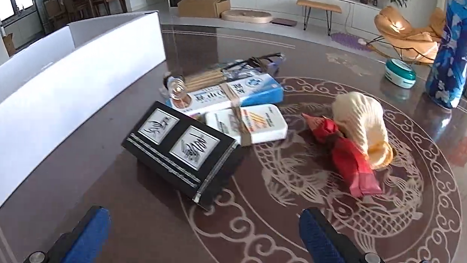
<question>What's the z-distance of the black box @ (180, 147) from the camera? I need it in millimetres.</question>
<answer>The camera is 190 mm from the black box @ (180, 147).</answer>
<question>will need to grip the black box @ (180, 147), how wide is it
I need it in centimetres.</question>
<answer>Best guess: 5.6 cm.</answer>
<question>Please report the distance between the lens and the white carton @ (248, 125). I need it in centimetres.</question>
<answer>I'd say 24.6 cm.</answer>
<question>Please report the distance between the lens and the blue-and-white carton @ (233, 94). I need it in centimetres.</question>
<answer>It's 26.9 cm away.</answer>
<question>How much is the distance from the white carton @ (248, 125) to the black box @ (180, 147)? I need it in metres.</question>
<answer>0.090 m or so.</answer>
